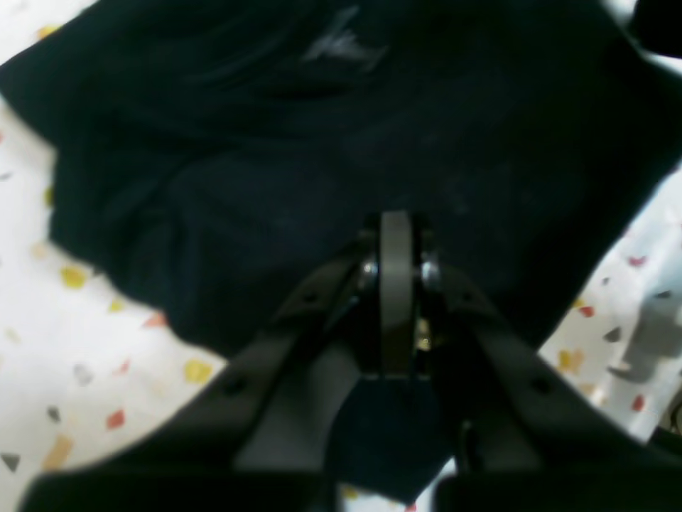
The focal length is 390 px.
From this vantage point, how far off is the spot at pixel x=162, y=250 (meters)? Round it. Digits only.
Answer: 0.19
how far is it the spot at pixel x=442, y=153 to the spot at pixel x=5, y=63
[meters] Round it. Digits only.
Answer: 0.21
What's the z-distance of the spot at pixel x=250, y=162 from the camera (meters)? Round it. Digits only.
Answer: 0.19
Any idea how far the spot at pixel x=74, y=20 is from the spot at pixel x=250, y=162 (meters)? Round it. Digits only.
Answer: 0.11
